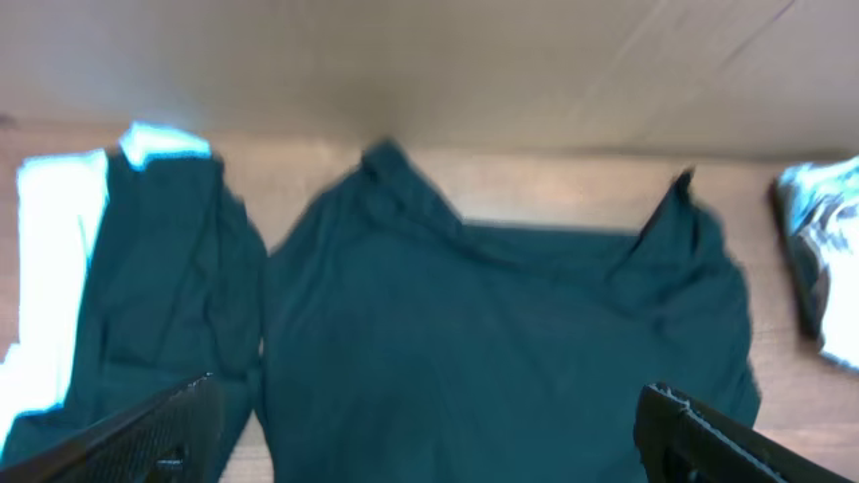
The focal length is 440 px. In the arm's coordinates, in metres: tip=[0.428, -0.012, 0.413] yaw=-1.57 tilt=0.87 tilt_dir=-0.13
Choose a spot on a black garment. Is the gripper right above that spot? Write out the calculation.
Black garment: pixel (470, 340)
Where the gripper would land: (370, 422)
Offset right in the picture ≈ 0.113 m
Offset up in the picture ≈ 0.092 m
Picture right, in the arm's axes = (cos(yaw), sin(yaw)) = (cos(-1.57), sin(-1.57)) = (0.001, -1.000)
Picture up, in the arm's axes = (-sin(yaw), cos(yaw)) = (1.000, 0.001)
Move = offset right · picture right + offset up · picture up = 0.113 · (0.001, -1.000) + 0.092 · (1.000, 0.001) = (0.092, -0.113) m
Goal = tip + move = (0.428, -0.012) + (0.092, -0.113) = (0.520, -0.125) m
Distance to move = √(0.092² + (-0.113)²) = 0.146 m
Lined up (within 0.02 m)? 0.146 ≥ 0.02, so no
